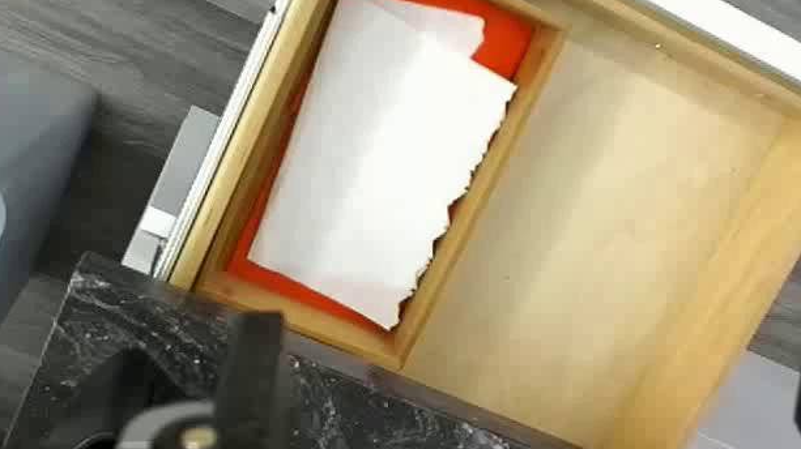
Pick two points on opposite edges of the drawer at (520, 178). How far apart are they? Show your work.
True span: about 39.0 cm
Edge pixels: (258, 40), (766, 309)
Span in the image = sqrt((766 - 258)^2 + (309 - 40)^2) = 575 px
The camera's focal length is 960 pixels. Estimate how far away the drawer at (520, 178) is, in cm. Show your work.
Distance from the camera = focal length * true span / span in the image = 960 * 39.0 / 575 = 65.1 cm
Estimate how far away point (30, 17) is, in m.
1.293
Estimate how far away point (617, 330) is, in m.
0.740
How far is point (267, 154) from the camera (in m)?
0.633
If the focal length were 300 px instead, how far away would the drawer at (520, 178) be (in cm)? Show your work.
Distance from the camera = focal length * true span / span in the image = 300 * 39.0 / 575 = 20.3 cm
